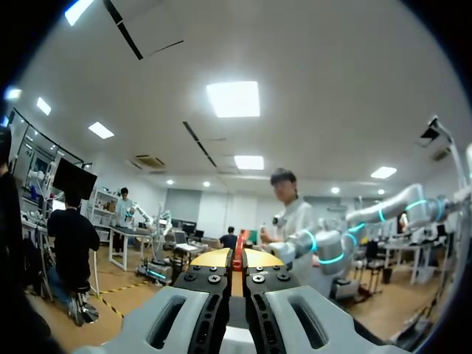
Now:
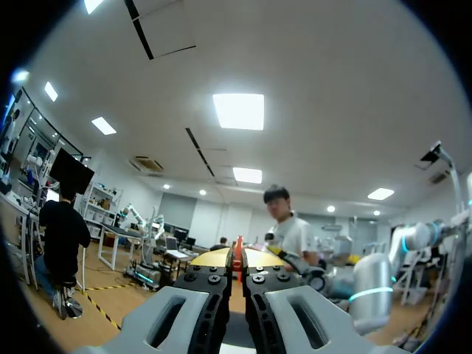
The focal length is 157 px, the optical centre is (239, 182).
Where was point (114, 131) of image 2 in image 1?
[112, 134]
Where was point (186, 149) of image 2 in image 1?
[186, 142]
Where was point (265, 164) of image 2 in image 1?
[265, 151]
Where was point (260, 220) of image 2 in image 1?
[266, 207]
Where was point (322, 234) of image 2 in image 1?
[328, 216]
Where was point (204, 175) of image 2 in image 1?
[206, 167]
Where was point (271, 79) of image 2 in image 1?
[263, 65]
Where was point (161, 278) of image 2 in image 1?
[173, 273]
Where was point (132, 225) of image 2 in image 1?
[140, 224]
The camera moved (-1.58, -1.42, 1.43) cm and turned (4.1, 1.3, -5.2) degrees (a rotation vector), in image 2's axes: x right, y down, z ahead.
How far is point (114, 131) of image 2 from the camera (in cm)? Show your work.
Same point in image 1: (112, 134)
Lens distortion: too large to triangulate
Estimated depth ≈ 243.9 cm
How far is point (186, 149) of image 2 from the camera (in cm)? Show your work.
Same point in image 1: (186, 142)
Lens distortion: small
With the camera's turn undone = (186, 142) rotated by (-4.1, -1.3, 5.2) degrees = (186, 149)
Disparity in x = 186 - 186 = 0 px, too small to triangulate
Estimated depth ≈ 285.1 cm
